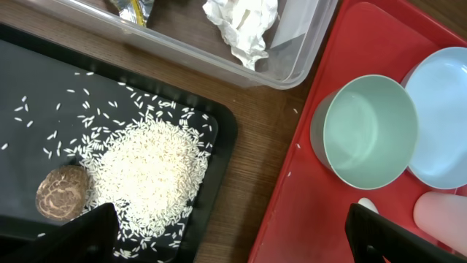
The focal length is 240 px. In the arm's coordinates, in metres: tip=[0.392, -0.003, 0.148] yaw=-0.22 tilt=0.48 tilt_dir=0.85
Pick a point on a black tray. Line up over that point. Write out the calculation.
Black tray: at (20, 229)
Going straight down, the gripper lands at: (197, 158)
Gap right in the picture ≈ -0.159 m
Gap up in the picture ≈ -0.060 m
Picture right, in the arm's axes = (cos(yaw), sin(yaw)) = (cos(-0.22), sin(-0.22)) = (0.976, -0.218)
Picture up, in the arm's axes = (-sin(yaw), cos(yaw)) = (0.218, 0.976)
Move = gap right × picture right + gap up × picture up = -0.159 × (0.976, -0.218) + (-0.060) × (0.218, 0.976) = (-0.168, -0.024) m
New position = tip + move = (0.392, -0.003) + (-0.168, -0.024) = (0.224, -0.027) m
Length of the move = √((-0.168)² + (-0.024)²) = 0.170 m
Lined up before moving (within 0.02 m)? 0.170 ≥ 0.02, so no
